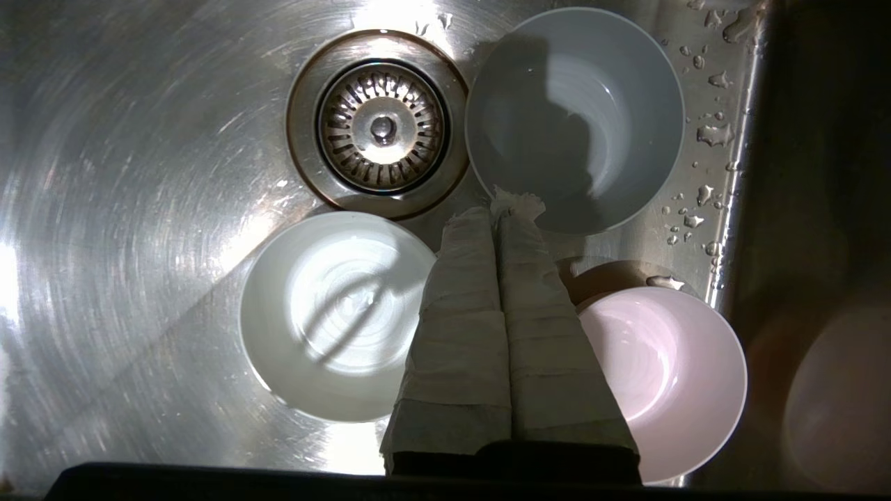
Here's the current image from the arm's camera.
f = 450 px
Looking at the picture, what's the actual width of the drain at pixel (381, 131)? 80 mm
